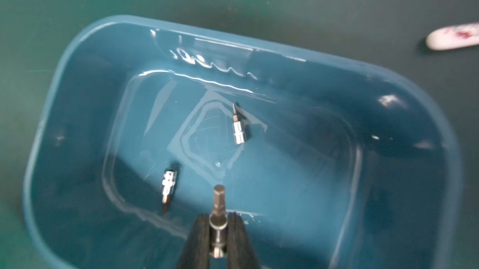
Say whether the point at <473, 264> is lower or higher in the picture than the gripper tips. lower
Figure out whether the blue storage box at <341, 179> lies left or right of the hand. right
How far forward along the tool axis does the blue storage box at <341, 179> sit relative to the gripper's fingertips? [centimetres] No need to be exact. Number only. 6
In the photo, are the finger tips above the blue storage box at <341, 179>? no
